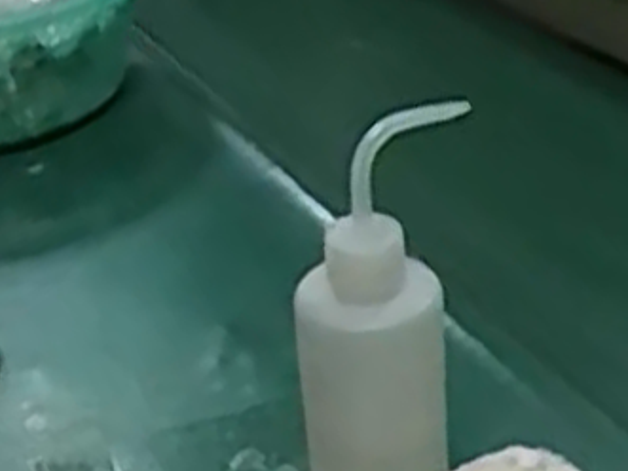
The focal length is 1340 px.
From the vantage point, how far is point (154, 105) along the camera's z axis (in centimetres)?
101.9

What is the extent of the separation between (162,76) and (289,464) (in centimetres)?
46.8

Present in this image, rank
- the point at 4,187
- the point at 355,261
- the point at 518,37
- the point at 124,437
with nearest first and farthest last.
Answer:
1. the point at 355,261
2. the point at 124,437
3. the point at 4,187
4. the point at 518,37

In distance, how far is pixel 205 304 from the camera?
74.7 cm

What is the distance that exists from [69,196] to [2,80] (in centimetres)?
9.6

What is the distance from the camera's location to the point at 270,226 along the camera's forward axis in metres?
0.80

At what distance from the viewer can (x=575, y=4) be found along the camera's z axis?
0.99 m

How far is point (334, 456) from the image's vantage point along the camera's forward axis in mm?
571

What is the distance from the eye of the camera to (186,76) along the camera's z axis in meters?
1.04

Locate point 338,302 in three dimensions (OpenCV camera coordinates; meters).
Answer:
(0.010, 0.028, 0.546)

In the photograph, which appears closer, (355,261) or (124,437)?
(355,261)

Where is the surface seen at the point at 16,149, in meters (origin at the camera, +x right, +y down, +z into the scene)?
(-0.205, -0.059, 0.938)

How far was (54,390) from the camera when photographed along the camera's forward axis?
697 millimetres

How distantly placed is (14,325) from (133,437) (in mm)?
124

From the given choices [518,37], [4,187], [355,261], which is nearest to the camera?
[355,261]

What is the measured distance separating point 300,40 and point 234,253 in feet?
1.23

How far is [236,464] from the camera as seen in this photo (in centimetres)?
62.4

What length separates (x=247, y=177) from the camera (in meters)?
0.84

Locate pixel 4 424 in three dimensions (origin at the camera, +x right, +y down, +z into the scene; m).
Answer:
(-0.152, 0.093, 0.665)

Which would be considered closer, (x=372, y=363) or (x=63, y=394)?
(x=372, y=363)

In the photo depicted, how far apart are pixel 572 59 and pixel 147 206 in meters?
0.36

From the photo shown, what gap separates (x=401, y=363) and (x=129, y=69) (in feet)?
1.67

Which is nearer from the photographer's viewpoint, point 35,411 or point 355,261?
point 355,261
